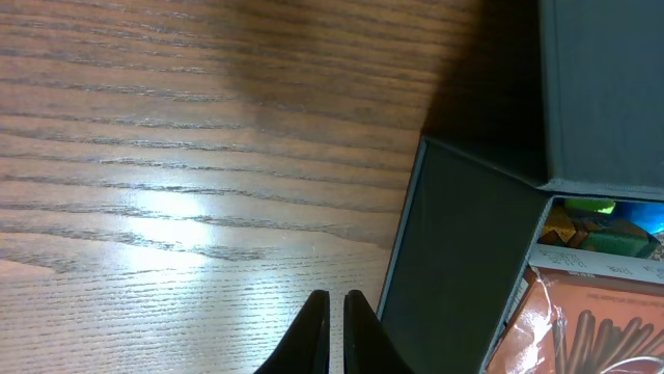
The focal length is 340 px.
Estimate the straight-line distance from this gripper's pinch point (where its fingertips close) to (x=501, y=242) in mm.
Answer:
69

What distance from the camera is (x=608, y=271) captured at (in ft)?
0.39

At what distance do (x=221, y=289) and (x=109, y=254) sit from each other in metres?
0.06

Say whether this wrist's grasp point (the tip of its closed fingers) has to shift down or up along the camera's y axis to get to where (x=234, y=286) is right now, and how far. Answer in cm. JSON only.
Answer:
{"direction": "down", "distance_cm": 2.0}

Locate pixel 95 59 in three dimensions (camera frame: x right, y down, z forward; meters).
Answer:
(-0.093, -0.050, 0.130)

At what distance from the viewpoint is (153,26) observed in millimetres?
131

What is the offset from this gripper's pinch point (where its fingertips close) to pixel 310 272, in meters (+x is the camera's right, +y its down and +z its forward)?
(-0.012, 0.014, 0.095)

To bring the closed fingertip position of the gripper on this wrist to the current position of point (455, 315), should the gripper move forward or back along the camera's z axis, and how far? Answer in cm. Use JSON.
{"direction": "forward", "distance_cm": 4.9}

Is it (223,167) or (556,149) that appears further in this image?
(223,167)

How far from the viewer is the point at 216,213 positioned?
0.17 m

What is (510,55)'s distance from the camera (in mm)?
172

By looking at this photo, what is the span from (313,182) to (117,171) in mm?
88

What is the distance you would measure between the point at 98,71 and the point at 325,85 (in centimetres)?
9.2

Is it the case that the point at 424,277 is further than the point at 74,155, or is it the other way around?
the point at 424,277

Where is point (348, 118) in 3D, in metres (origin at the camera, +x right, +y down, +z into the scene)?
(0.007, -0.033, 0.163)

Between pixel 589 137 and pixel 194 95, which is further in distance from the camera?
pixel 194 95

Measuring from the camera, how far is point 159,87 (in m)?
0.14

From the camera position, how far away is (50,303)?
0.16 metres

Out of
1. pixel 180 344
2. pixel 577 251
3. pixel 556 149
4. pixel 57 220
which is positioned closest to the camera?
pixel 556 149

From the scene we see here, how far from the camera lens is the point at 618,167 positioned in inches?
4.12

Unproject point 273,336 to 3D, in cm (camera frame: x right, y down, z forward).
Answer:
(-3.6, 8.9, 20.1)

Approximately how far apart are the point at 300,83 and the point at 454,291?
0.11 metres

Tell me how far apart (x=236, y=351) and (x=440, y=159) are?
6.30 inches

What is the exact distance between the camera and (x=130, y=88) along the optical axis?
137 mm

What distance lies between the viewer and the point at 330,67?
0.15 meters

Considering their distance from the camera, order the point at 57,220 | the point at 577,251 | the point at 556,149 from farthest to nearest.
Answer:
the point at 57,220 → the point at 577,251 → the point at 556,149
